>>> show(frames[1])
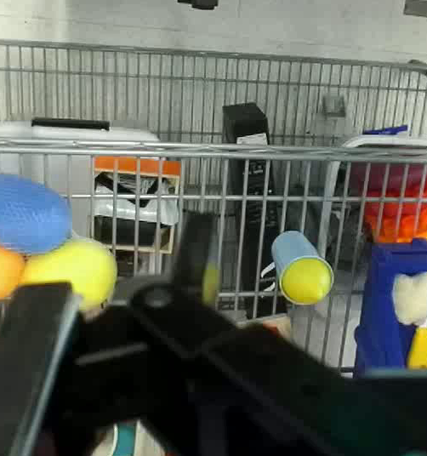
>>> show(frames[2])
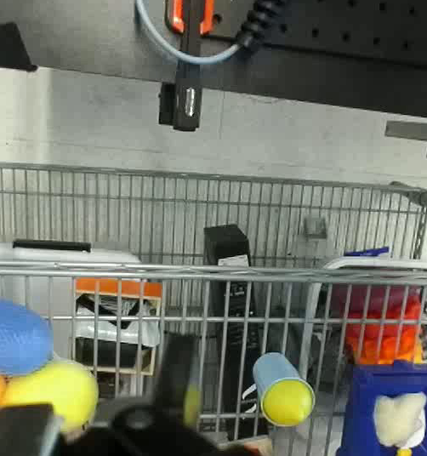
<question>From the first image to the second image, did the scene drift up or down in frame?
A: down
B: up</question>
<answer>A</answer>
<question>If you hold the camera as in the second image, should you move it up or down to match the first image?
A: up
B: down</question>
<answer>B</answer>
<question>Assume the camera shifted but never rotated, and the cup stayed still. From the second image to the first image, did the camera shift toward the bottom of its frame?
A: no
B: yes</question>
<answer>B</answer>
